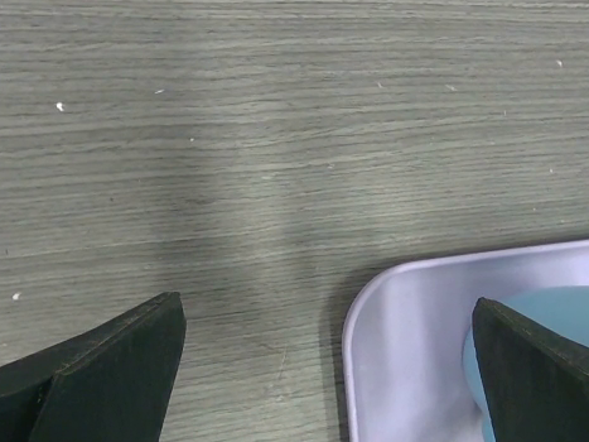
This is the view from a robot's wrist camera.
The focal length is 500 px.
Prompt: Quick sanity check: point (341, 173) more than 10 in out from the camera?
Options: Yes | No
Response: No

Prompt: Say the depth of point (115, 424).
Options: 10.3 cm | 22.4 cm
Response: 10.3 cm

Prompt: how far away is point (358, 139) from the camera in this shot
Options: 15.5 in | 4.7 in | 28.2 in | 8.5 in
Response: 8.5 in

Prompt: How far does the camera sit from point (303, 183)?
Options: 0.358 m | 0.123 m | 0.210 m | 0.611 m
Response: 0.210 m

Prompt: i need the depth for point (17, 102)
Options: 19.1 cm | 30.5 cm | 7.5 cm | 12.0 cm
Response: 19.1 cm

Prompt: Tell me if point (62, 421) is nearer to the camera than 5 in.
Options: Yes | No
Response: Yes

